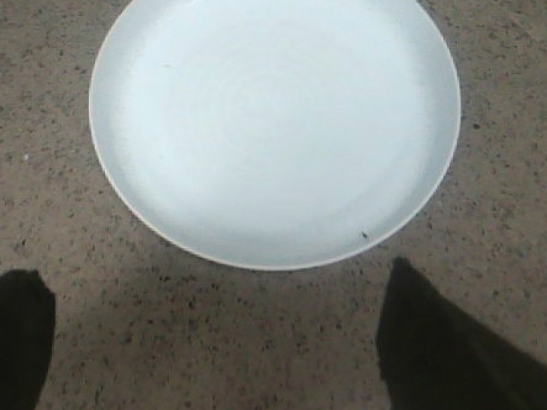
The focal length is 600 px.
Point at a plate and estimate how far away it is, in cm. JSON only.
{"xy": [274, 89], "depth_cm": 32.2}
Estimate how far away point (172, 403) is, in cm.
27.1
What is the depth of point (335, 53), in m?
0.328
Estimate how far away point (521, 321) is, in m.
0.277
